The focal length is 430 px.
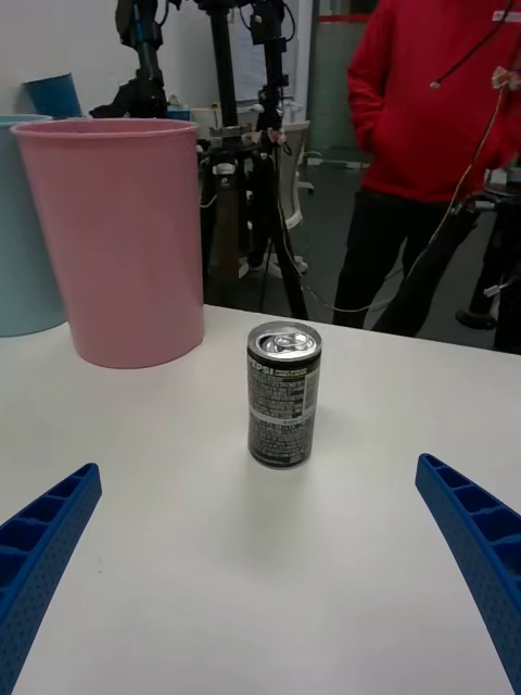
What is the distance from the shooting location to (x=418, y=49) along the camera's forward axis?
3.972ft

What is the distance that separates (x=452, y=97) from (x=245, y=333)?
1157 millimetres

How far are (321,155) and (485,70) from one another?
221.34 inches

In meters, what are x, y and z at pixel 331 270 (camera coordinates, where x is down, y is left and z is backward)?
(-0.516, -0.485, -2.758)

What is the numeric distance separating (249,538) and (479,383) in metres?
0.287

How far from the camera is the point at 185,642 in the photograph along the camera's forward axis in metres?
0.222

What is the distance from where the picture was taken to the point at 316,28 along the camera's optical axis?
222.71 inches

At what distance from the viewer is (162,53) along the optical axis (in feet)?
8.476

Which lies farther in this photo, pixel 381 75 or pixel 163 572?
pixel 381 75

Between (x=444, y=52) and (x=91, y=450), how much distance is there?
1406 millimetres

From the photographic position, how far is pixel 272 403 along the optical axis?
0.967ft

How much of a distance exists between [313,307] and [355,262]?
27.45 inches

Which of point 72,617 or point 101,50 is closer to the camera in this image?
point 72,617

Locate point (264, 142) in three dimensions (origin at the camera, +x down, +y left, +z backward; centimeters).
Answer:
(-42.9, -1.6, -87.4)

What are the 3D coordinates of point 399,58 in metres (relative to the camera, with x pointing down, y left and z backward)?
(-0.877, -0.430, -1.259)

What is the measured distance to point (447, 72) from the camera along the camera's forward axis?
45.09 inches

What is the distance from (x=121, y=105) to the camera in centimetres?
64.1

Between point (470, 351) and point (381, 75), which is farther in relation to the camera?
point (381, 75)

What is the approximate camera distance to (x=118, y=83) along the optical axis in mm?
2285

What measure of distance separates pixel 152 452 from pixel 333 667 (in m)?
0.194

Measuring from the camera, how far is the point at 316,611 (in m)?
0.237

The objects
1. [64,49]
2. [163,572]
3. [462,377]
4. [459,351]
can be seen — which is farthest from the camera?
[64,49]

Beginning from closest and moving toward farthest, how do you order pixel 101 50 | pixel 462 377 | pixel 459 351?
pixel 462 377 → pixel 459 351 → pixel 101 50
